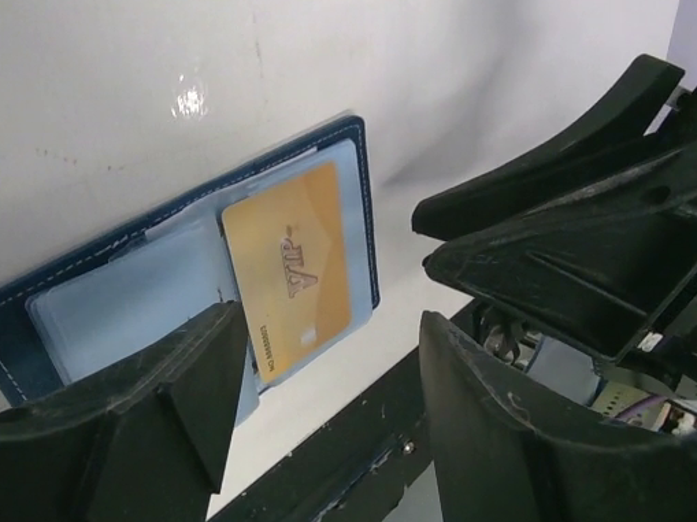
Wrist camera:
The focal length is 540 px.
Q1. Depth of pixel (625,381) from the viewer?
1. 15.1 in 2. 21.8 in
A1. 1

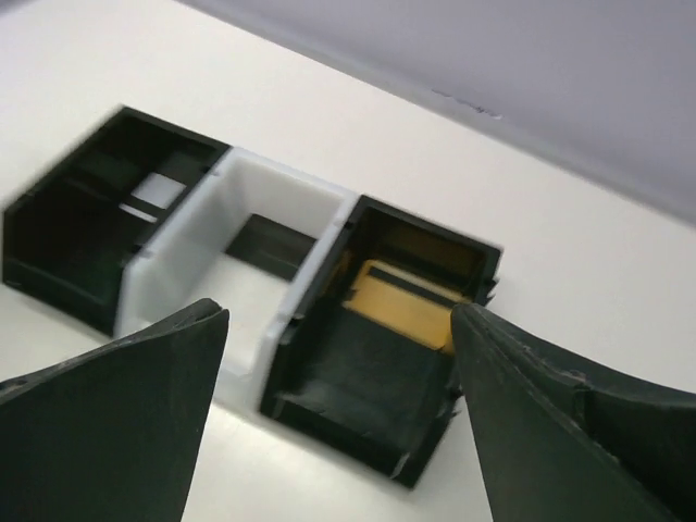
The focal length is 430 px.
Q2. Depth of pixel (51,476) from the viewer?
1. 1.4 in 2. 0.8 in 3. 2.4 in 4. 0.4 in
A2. 3

